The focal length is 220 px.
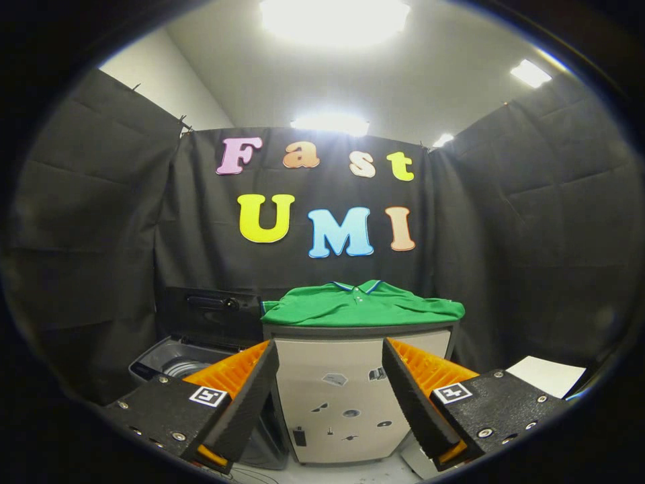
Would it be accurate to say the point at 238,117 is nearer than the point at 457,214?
No

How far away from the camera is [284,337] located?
36.0 centimetres

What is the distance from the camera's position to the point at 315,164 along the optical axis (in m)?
1.309

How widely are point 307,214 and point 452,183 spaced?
903 millimetres

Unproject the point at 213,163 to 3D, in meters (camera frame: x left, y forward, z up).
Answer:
(0.685, 1.175, 0.569)

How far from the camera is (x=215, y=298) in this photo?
2.017ft

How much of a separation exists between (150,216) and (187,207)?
0.233 m

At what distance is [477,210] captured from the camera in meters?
0.933

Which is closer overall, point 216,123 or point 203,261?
point 203,261

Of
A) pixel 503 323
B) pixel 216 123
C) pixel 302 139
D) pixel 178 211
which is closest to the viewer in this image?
pixel 503 323

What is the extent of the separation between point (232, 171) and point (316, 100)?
1.936 metres

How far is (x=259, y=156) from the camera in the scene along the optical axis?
1266 millimetres

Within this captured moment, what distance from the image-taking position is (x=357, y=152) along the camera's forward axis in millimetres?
1358

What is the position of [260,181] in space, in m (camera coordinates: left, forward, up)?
(0.374, 1.241, 0.419)

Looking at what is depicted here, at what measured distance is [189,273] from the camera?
3.307ft

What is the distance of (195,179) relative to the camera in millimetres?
1124

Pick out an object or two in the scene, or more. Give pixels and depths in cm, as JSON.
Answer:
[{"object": "cabinet", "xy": [361, 396], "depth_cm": 33.4}]

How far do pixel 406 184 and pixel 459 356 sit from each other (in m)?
1.204
